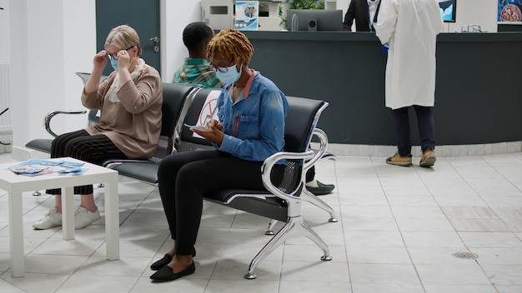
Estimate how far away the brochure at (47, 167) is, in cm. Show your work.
Edges: (8, 168), (84, 167)
Real size: about 35.8 cm
Size in pixels = sqrt((84 - 8)^2 + (168 - 167)^2) = 76 px
Focal length: about 750 px
Depth = focal length * real size / size in pixels = 750 * 35.8 / 76 = 353.3 cm
